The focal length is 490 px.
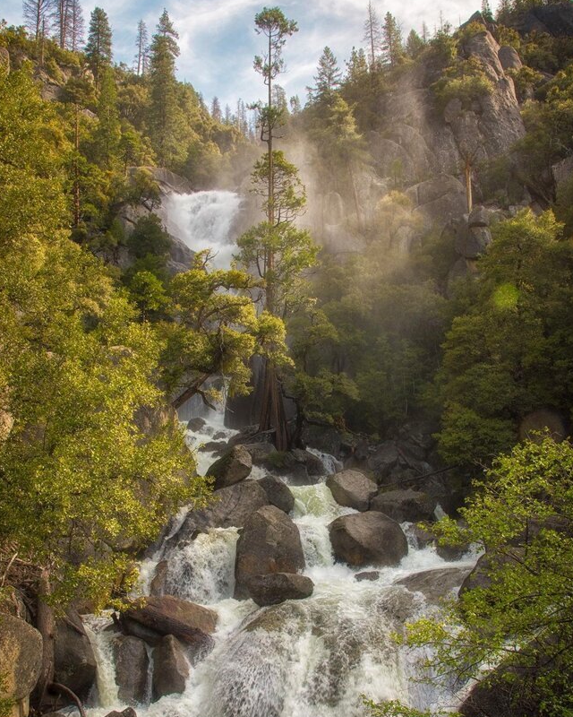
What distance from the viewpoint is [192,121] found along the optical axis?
75.5m

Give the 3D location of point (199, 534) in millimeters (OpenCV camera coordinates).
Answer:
(-3508, 7074, 19273)

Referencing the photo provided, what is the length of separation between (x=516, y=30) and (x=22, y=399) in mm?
74997

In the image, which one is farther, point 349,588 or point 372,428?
point 372,428

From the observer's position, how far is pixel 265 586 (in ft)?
54.2

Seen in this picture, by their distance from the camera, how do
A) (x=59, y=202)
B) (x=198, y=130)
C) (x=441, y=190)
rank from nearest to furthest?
(x=59, y=202) < (x=441, y=190) < (x=198, y=130)

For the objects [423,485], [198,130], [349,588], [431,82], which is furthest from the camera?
[198,130]

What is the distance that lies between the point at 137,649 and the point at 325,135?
50563 millimetres

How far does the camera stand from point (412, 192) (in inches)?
1846

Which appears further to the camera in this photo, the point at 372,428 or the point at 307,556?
the point at 372,428

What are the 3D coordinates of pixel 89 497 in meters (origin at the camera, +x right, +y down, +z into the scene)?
(-3.75, 2.65, 9.07)

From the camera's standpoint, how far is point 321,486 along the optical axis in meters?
24.9

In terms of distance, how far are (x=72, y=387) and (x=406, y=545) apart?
16.0m

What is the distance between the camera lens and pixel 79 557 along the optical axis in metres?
15.6

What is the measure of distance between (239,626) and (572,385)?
17.3 metres

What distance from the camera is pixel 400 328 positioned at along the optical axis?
1369 inches

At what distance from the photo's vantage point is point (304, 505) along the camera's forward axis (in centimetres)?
2352

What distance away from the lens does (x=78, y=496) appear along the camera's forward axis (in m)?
9.06

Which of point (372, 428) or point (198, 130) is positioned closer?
point (372, 428)

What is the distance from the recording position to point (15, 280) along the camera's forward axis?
1075 centimetres

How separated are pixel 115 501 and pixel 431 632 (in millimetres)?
6239

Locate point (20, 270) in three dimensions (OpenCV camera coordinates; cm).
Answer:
(-614, -202, 1124)

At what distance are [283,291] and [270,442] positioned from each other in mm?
9196
